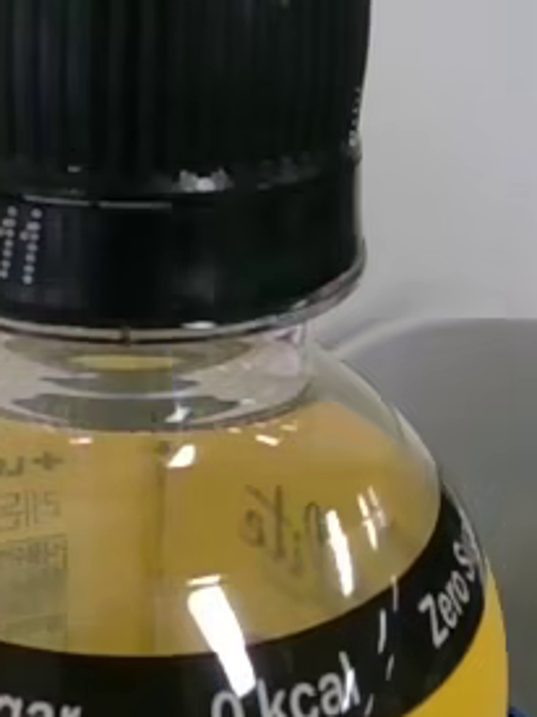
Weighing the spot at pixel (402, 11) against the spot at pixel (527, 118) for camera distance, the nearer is the spot at pixel (402, 11).
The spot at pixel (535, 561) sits 477 mm from the camera.
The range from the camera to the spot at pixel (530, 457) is 462 mm.
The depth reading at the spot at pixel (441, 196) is 421 mm.
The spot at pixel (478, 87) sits 401 mm from the camera.
